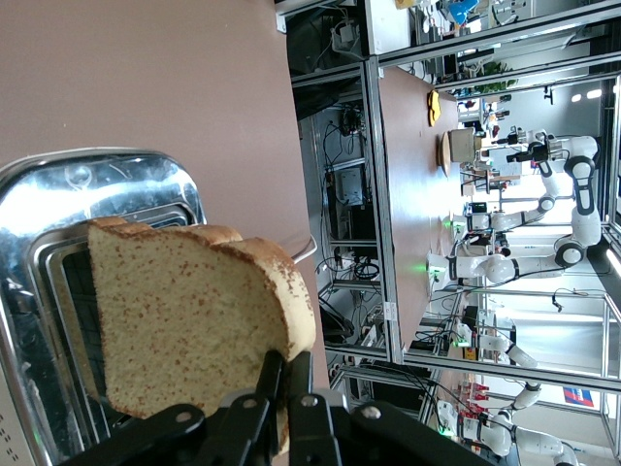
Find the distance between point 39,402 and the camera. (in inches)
It's roughly 7.5 inches from the lens.

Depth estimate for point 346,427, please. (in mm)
Estimated at 111 millimeters.

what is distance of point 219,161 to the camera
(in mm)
I'd estimate 572 millimeters.

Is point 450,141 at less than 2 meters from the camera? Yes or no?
No.

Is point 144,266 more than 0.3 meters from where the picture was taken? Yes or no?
No.

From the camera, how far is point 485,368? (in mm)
Somewhere near 1433 millimeters.

